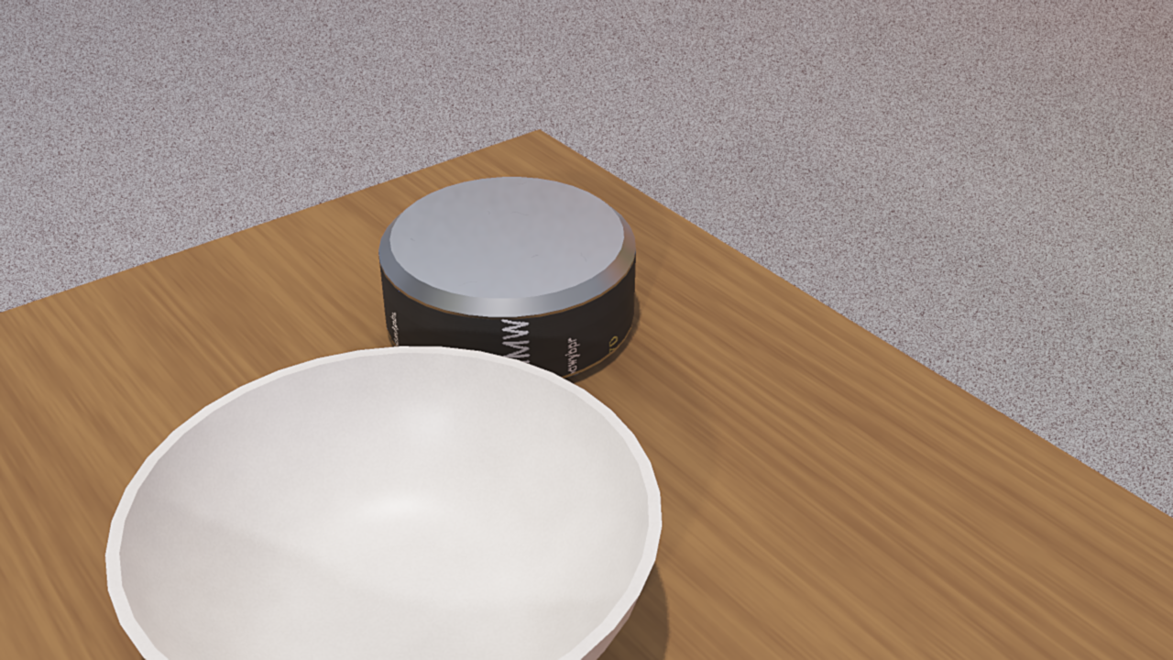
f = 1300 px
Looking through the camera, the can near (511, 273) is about 41.0 centimetres away.
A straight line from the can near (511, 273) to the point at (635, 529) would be 11.7 centimetres long.
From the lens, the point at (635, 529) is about 32.1 centimetres away.
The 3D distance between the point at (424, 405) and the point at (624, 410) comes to 7.2 centimetres.
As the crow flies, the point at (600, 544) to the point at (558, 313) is 9.1 centimetres.
